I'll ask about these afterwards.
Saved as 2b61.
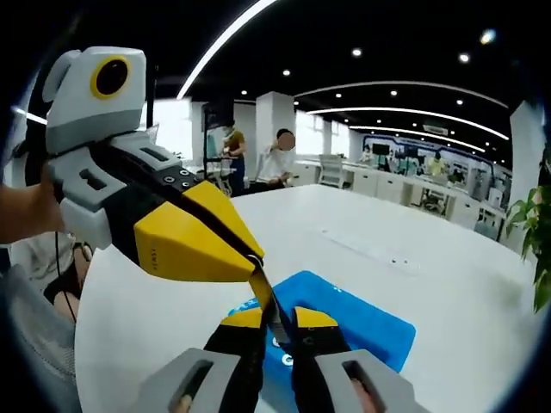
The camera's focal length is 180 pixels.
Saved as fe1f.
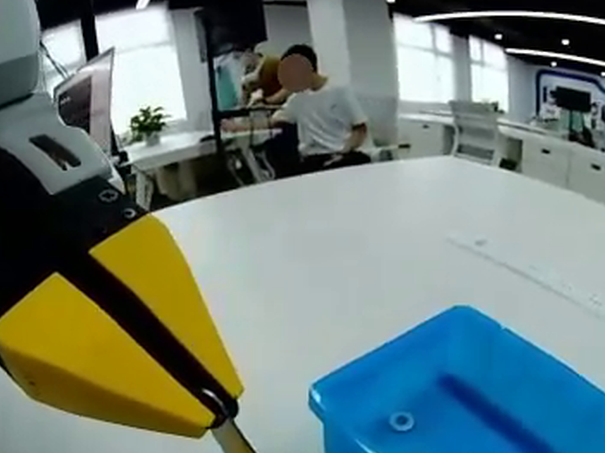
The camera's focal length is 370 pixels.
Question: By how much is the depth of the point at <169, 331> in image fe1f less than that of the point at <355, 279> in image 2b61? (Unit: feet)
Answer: 0.7 ft

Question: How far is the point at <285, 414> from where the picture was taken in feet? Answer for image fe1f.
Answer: 0.7 ft

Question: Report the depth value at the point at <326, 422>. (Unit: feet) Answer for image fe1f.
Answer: 0.5 ft

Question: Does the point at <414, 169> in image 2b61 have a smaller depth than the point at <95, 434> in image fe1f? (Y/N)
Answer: N

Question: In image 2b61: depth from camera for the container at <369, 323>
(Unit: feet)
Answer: 0.5 ft

